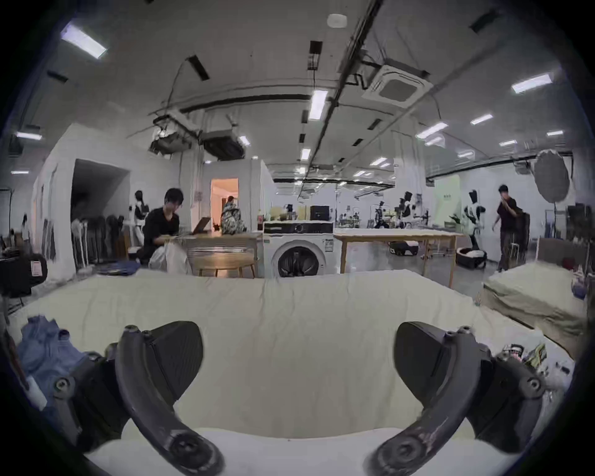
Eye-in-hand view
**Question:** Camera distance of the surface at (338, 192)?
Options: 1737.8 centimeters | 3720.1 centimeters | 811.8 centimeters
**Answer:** 811.8 centimeters

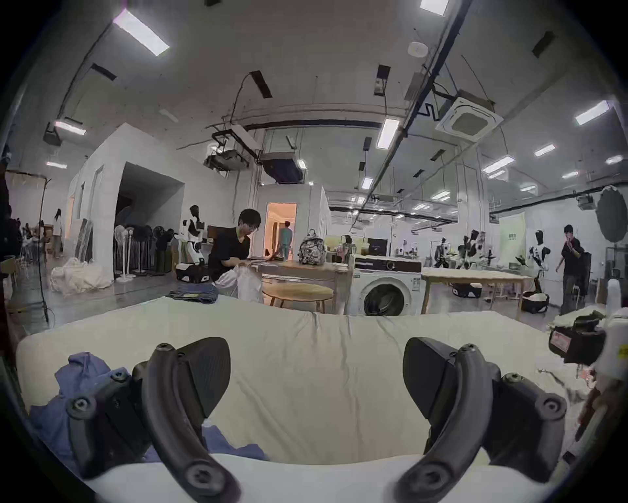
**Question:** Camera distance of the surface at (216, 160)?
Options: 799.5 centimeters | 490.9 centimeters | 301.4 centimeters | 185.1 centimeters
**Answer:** 490.9 centimeters

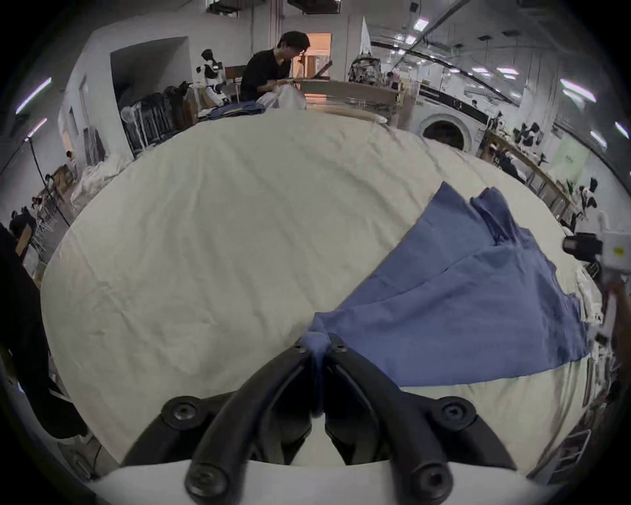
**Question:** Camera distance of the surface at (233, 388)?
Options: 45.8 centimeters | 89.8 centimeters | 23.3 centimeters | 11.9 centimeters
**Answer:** 11.9 centimeters

